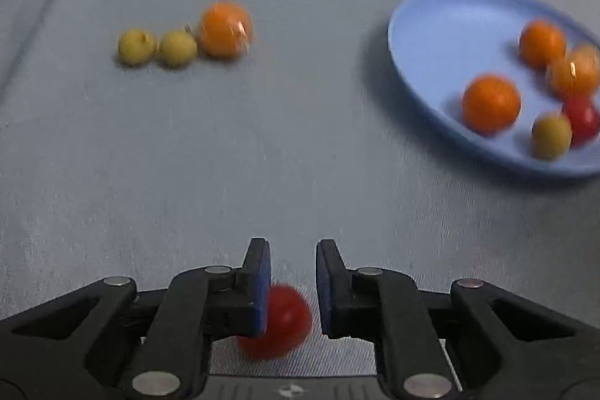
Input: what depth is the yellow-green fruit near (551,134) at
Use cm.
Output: roughly 25.7 centimeters
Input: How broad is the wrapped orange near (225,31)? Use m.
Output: roughly 0.038 meters
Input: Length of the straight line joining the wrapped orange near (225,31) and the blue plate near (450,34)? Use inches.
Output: roughly 6.9 inches
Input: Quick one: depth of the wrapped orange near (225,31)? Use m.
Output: roughly 0.307 meters
